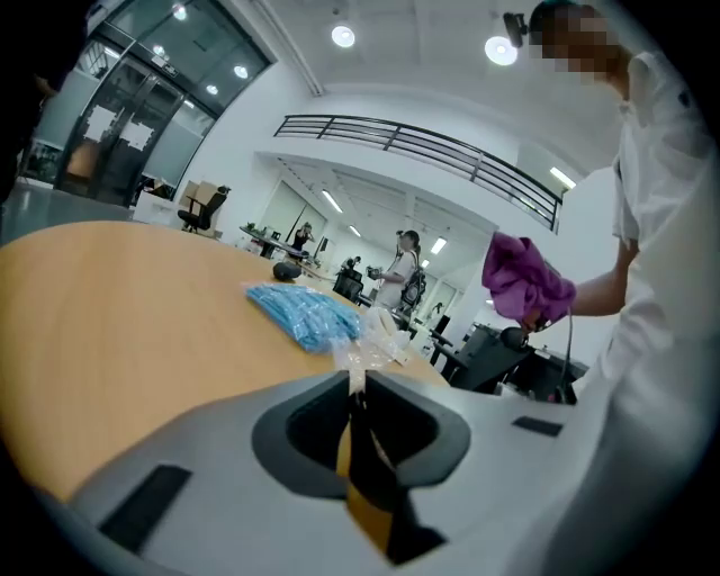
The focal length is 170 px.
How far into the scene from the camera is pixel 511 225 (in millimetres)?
1742

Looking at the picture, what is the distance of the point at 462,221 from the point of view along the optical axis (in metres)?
2.576

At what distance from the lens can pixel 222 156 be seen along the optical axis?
2420 mm

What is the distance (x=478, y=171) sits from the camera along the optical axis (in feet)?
6.531

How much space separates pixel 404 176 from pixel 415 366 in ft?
8.521

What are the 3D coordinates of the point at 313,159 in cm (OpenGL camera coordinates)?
(-81.3, 237.8, -265.5)

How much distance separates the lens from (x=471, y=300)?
1897mm

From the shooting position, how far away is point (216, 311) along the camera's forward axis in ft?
0.702

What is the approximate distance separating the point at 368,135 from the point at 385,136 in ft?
1.073

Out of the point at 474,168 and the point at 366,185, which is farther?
the point at 366,185

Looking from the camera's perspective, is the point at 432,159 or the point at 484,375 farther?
the point at 432,159

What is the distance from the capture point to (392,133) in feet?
7.738

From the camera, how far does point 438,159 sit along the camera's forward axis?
2.165 m

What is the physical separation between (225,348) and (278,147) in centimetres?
442.1

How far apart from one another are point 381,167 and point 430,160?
0.801 m

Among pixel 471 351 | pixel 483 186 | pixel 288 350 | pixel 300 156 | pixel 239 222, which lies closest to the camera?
pixel 288 350

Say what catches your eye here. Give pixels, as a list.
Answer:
- cloth (522,277)

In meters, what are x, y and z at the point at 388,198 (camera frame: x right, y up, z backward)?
(0.645, 1.838, -3.240)
